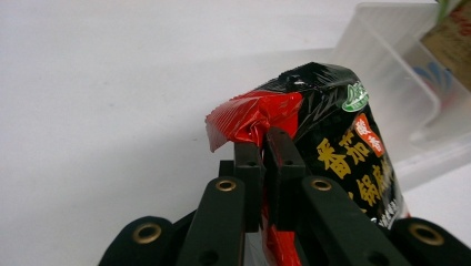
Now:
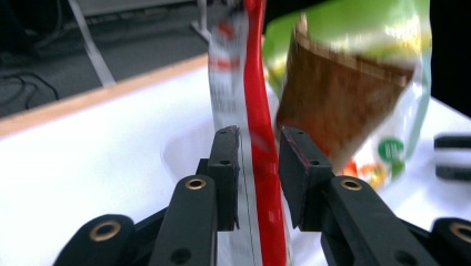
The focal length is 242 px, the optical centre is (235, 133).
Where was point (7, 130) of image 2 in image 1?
out of view
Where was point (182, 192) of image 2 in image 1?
on the gripper
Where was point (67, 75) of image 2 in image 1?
out of view
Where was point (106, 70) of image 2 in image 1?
out of view
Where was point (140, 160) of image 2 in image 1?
[274, 44]
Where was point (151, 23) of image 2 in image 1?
out of view
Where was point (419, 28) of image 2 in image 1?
out of view
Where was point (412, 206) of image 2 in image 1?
out of view
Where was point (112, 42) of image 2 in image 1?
out of view
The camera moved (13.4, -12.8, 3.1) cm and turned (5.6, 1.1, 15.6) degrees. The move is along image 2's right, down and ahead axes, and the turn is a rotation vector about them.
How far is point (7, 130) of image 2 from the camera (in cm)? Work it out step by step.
Same point in image 1: out of view, so can't triangulate
Depth ≈ 31.9 cm
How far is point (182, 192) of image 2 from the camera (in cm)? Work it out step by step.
Same point in image 1: it moves with the camera, so can't triangulate
Depth ≈ 6.7 cm
